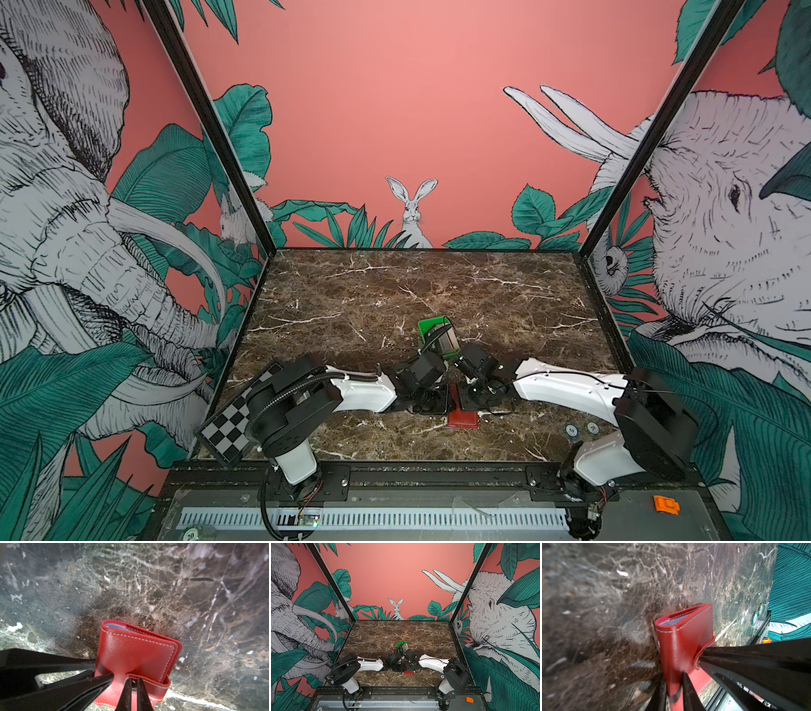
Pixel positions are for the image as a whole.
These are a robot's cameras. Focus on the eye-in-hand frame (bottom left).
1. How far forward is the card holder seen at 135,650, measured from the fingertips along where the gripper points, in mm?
5 mm.
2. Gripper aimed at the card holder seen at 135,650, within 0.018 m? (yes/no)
No.
